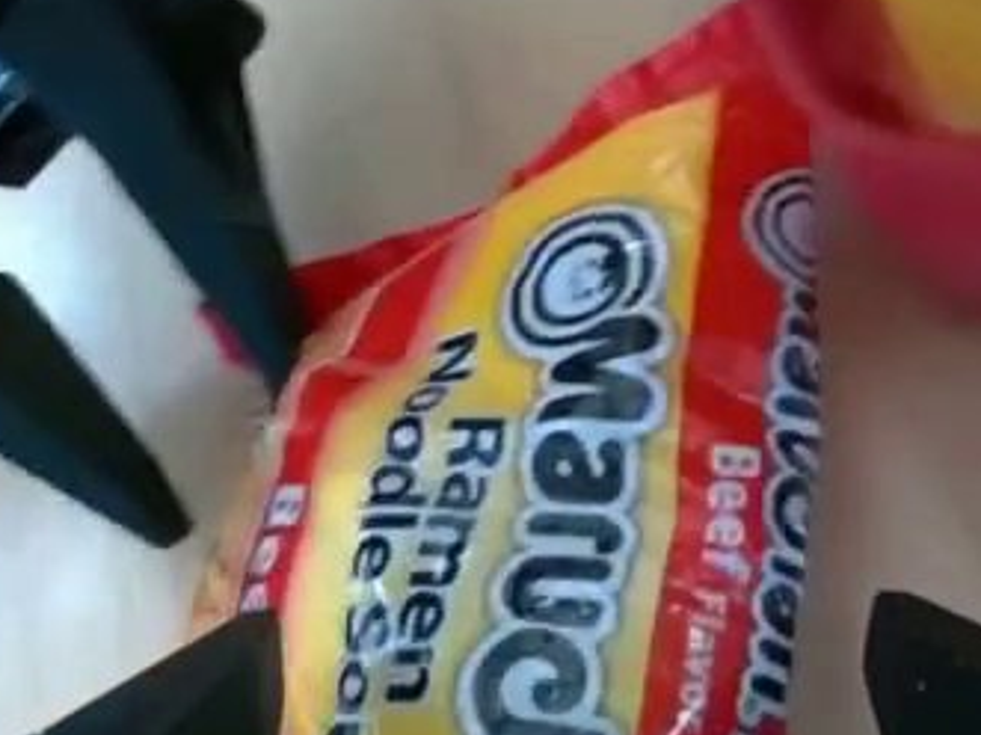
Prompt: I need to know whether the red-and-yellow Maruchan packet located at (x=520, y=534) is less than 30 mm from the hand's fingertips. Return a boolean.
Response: true

